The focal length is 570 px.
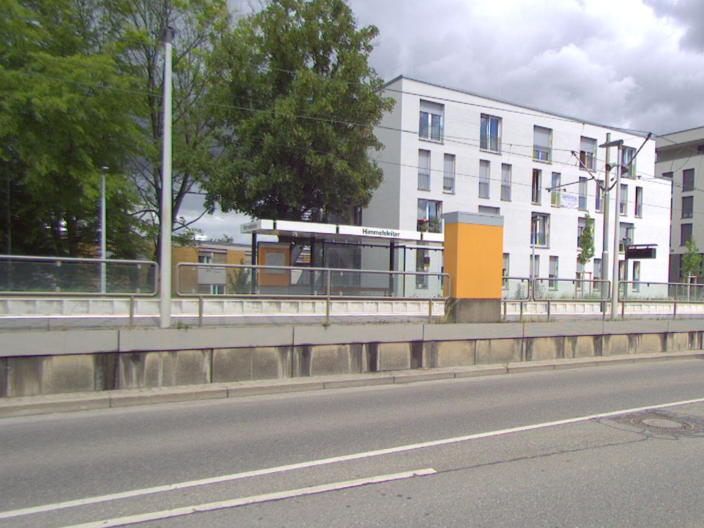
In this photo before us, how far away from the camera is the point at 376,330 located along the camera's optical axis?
31.4 feet

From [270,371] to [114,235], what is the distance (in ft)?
76.7

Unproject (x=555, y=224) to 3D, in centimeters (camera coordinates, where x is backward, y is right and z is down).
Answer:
(-4170, 1537, -289)

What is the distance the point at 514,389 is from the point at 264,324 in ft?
13.2

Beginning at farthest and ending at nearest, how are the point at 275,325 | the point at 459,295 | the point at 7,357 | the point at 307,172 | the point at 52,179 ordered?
1. the point at 52,179
2. the point at 307,172
3. the point at 459,295
4. the point at 275,325
5. the point at 7,357

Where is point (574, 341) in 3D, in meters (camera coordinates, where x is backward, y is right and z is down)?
(-11.78, 4.80, 1.59)

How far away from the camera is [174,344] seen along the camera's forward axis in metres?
8.20

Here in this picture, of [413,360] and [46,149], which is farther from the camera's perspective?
[46,149]

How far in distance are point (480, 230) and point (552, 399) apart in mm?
3995

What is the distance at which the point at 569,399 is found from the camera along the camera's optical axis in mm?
7633

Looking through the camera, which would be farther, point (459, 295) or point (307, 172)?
point (307, 172)

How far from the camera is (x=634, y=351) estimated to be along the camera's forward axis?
1228 centimetres

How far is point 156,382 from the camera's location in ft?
26.5

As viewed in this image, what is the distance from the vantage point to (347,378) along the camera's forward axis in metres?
8.77

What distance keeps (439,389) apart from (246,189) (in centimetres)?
1621

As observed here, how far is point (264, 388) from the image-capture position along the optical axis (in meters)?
8.21

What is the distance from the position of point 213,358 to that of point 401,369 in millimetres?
3084

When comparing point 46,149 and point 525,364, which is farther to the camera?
point 46,149

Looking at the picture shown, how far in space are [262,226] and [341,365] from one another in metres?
10.9

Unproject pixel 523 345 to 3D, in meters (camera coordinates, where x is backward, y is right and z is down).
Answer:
(-11.11, 3.46, 1.58)

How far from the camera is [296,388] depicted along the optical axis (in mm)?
8404

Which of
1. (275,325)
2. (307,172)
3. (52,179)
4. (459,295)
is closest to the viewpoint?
(275,325)

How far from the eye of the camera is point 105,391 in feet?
25.5
